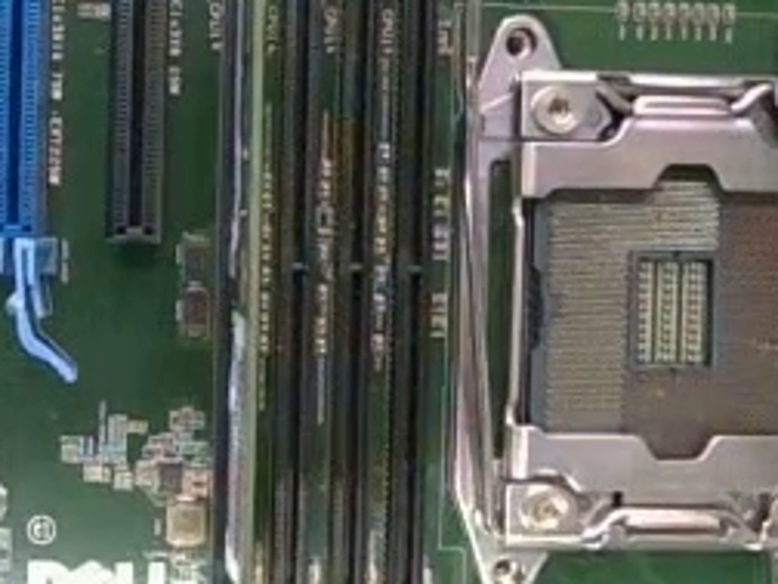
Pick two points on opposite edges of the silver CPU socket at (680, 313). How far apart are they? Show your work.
True span ≈ 8.4 cm
Edges: (678, 547), (683, 74)
Span in pixels = sqrt((683 - 678)^2 + (547 - 74)^2) = 473 px
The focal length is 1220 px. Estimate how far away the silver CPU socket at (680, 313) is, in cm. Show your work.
Depth = focal length * true span / span in pixels = 1220 * 8.4 / 473 = 21.7 cm
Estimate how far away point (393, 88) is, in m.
0.21
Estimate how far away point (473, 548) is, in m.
0.22
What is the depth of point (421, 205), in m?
0.21
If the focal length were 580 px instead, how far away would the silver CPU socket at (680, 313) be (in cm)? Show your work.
Depth = focal length * true span / span in pixels = 580 * 8.4 / 473 = 10.3 cm
